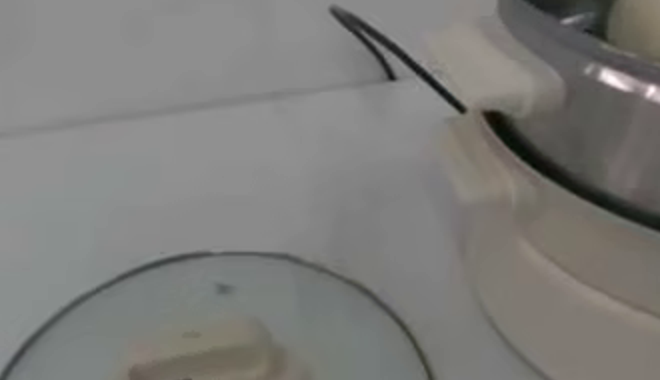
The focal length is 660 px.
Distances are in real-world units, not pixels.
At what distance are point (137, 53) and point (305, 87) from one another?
0.17m

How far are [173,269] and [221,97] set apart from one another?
0.811 ft

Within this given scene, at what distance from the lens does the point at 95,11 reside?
0.60 m

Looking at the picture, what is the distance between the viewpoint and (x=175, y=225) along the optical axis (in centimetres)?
52.3

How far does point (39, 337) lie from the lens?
0.43 metres

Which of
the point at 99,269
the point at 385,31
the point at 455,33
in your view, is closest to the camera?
the point at 455,33

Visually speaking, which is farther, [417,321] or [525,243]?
[417,321]

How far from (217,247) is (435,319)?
0.17 m

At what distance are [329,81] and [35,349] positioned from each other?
399 millimetres

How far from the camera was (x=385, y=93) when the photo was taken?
690 millimetres

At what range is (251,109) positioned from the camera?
2.183ft

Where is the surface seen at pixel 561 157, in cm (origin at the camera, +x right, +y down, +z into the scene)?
(11.1, -1.5, 32.7)

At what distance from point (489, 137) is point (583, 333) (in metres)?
0.12

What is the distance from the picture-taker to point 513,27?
1.105 ft

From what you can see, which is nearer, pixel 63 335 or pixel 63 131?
pixel 63 335

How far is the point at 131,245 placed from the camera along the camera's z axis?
1.652 feet

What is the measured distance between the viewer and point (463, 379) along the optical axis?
1.327 feet

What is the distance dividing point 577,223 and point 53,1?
483mm

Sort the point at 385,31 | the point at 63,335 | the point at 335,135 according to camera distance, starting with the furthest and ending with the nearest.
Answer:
the point at 385,31 → the point at 335,135 → the point at 63,335

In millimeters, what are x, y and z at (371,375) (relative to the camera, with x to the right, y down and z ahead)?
(25, 115, 403)

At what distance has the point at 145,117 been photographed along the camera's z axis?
2.159ft

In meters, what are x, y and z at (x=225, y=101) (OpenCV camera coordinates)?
(-0.108, -0.090, 0.675)
